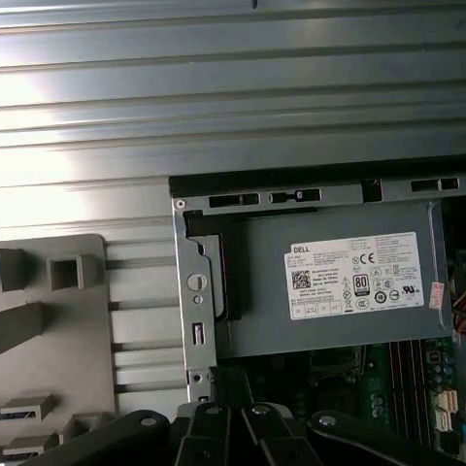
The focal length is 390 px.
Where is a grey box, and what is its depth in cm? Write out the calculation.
Pixel: (266, 330)
Edges: (236, 287), (445, 266)
Span in pixels = sqrt((445 - 236)^2 + (287 - 266)^2) = 210 px
Actual span: about 12.2 cm
Depth = focal length * actual span / span in pixels = 390 * 12.2 / 210 = 22.7 cm
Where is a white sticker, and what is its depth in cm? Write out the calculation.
Pixel: (337, 277)
Edges: (287, 282), (420, 268)
Span in pixels = sqrt((420 - 287)^2 + (282 - 268)^2) = 134 px
Actual span: about 7.7 cm
Depth = focal length * actual span / span in pixels = 390 * 7.7 / 134 = 22.4 cm
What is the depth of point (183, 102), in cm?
38.0
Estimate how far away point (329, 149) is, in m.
0.382
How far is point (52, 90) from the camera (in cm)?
37.8
